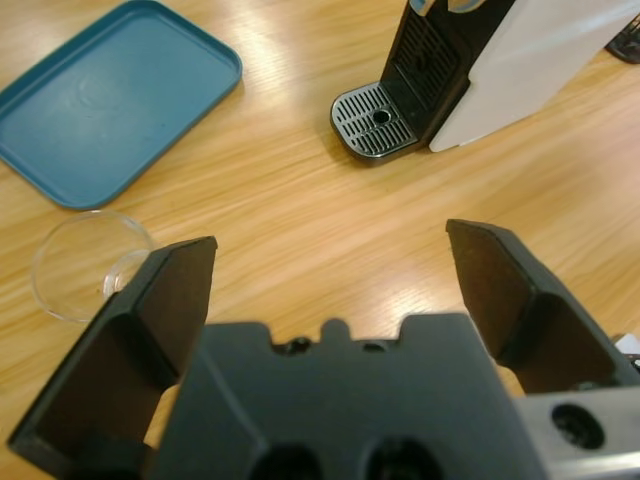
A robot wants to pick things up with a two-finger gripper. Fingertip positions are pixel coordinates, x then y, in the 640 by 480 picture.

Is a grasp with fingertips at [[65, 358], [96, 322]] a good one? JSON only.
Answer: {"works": false, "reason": "off_balance"}

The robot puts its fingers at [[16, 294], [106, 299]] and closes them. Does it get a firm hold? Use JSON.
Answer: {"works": true}

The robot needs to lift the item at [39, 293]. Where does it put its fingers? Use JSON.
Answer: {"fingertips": [[17, 290], [87, 275]]}

